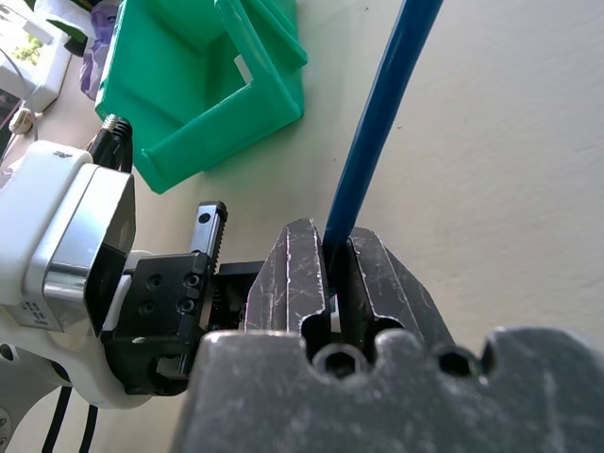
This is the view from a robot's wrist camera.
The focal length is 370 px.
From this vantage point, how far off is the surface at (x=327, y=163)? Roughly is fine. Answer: 21 cm
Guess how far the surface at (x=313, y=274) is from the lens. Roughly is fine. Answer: 7 cm
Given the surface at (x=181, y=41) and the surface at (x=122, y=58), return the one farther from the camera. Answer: the surface at (x=181, y=41)
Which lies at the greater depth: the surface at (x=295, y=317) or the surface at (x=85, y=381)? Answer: the surface at (x=85, y=381)
